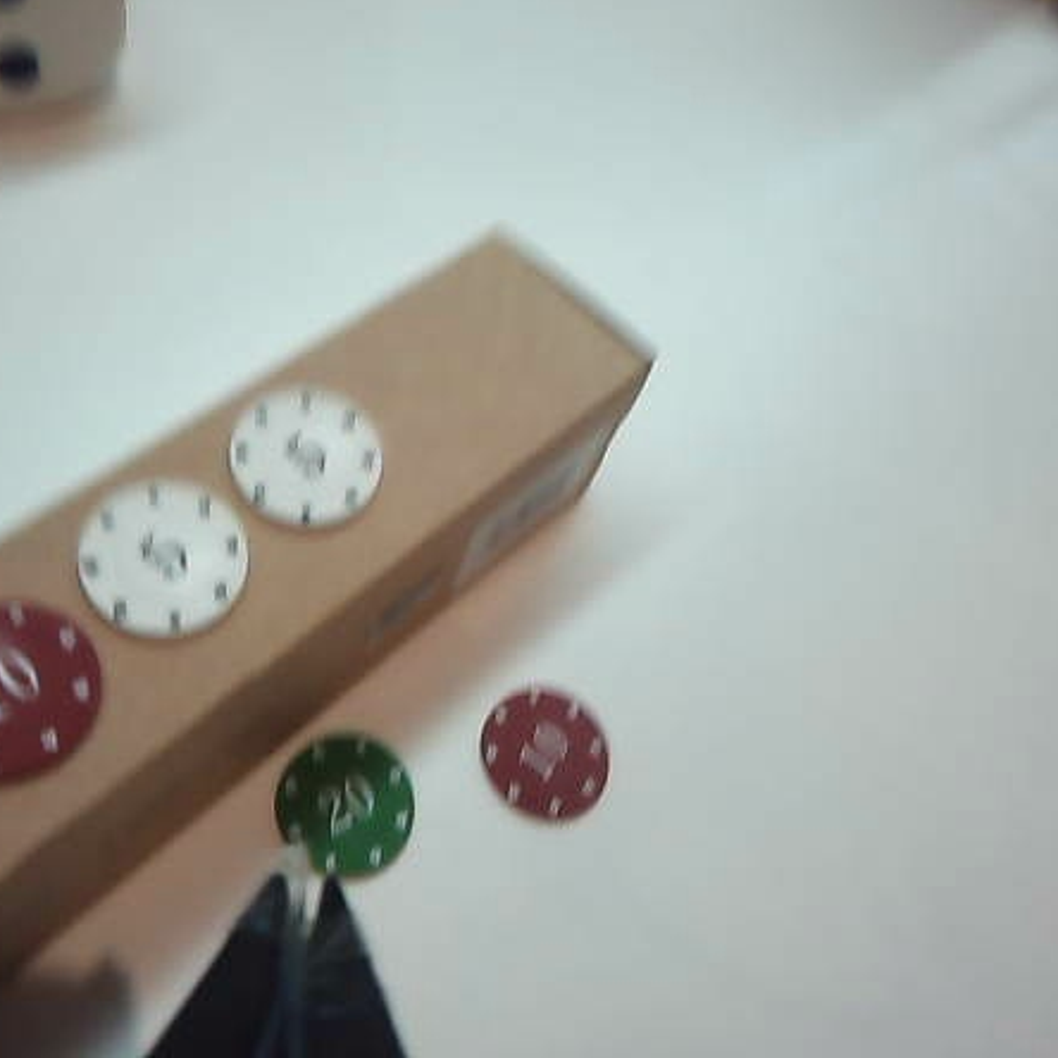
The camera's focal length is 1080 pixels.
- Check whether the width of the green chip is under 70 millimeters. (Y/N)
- Y.
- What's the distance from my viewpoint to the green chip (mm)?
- 298 millimeters, roughly.
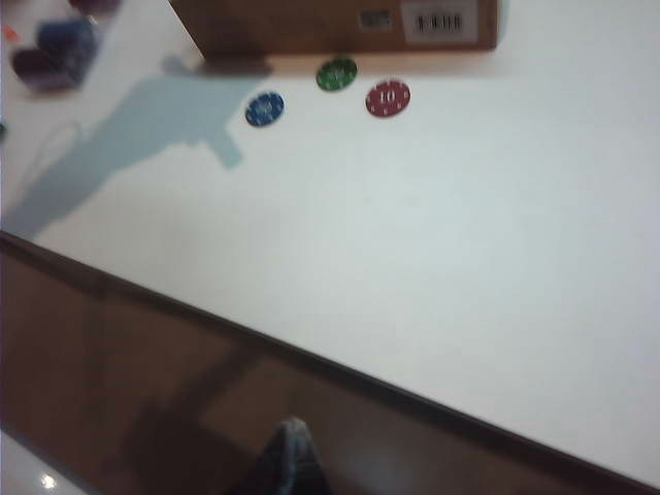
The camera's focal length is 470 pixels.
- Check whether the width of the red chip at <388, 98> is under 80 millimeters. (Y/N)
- Y.
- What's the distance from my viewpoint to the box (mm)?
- 446 millimeters, roughly.
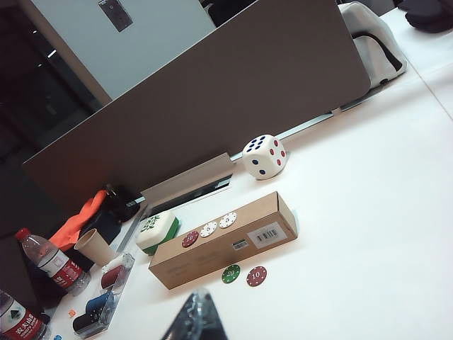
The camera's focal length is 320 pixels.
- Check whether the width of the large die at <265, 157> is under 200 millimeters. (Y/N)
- Y.
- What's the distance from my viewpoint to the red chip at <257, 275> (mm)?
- 543 millimeters, roughly.
